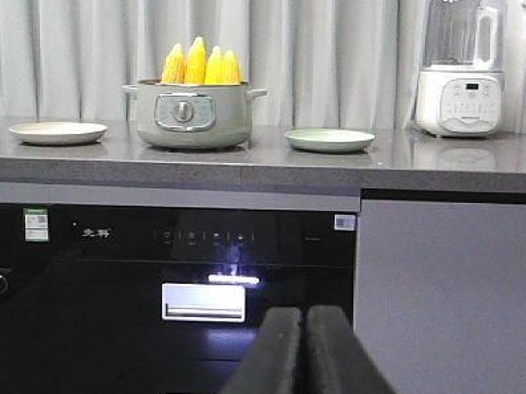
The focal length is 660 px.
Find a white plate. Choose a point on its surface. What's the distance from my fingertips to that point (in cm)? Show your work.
Where the fingertips would meet: pixel (308, 355), depth ≈ 12.0 cm
White plate: pixel (320, 139), depth ≈ 136.3 cm
Ahead = object depth - fingertip depth = 136.3 - 12.0 = 124.3 cm
Right of the fingertips ≈ 2.6 cm
Down from the fingertips ≈ -13.6 cm
Distance = √(ahead² + right² + down²) = √(124.3² + 2.6² + (-13.6)²) = 125.1 cm
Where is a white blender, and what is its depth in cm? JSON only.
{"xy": [461, 80], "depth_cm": 159.9}
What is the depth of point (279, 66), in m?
1.806
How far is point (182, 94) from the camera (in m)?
1.286
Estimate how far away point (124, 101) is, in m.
1.854
